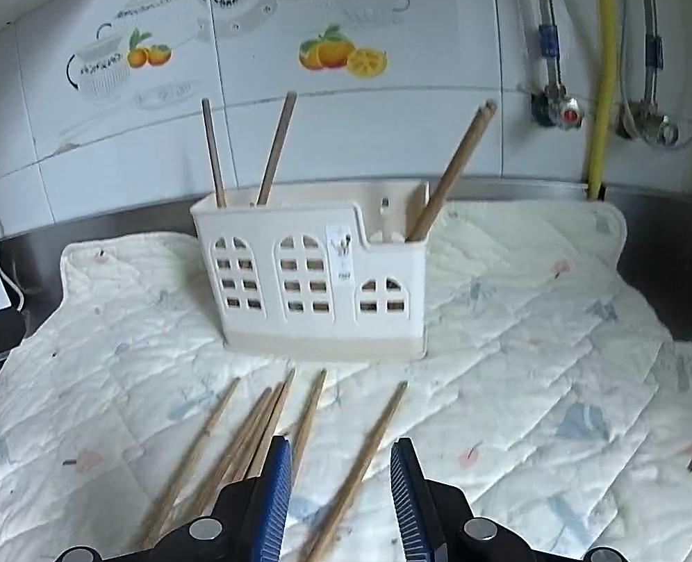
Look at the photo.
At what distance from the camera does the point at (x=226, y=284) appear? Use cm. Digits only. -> 37
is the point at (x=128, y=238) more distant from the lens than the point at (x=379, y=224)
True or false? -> True.
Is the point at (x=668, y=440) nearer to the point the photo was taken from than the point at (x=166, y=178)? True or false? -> True.
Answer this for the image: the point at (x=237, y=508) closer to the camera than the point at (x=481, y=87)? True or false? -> True.
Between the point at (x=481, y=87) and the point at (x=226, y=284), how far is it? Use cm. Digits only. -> 36
